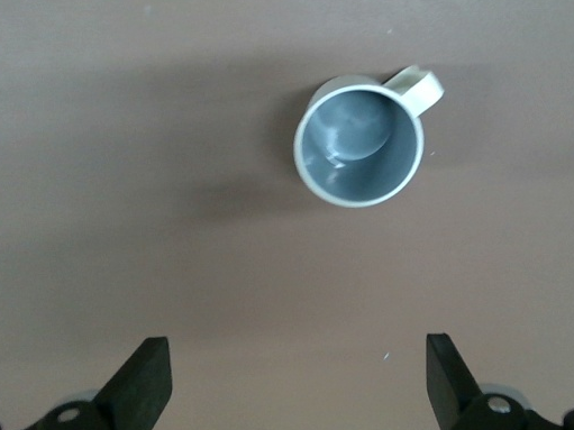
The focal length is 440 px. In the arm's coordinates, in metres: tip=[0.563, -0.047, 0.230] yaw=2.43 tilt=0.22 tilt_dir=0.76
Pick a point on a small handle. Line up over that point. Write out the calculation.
Small handle: at (419, 87)
Spot straight below the gripper: (319, 164)
Offset right in the image: about 0.069 m
Offset up in the image: about 0.076 m
Image right, in the arm's axes = (cos(yaw), sin(yaw)) = (cos(2.43), sin(2.43)) = (-0.757, 0.653)
Image up, in the arm's axes = (-sin(yaw), cos(yaw)) = (-0.653, -0.757)
Move = offset right * image right + offset up * image up = 0.069 * (-0.757, 0.653) + 0.076 * (-0.653, -0.757) = (-0.102, -0.012) m
Target = tip + move = (0.563, -0.047) + (-0.102, -0.012) = (0.461, -0.059) m
Length of the move = sqrt((-0.102)^2 + (-0.012)^2) = 0.103 m
Already lined up (within 0.02 m)? 0.103 >= 0.02, so no
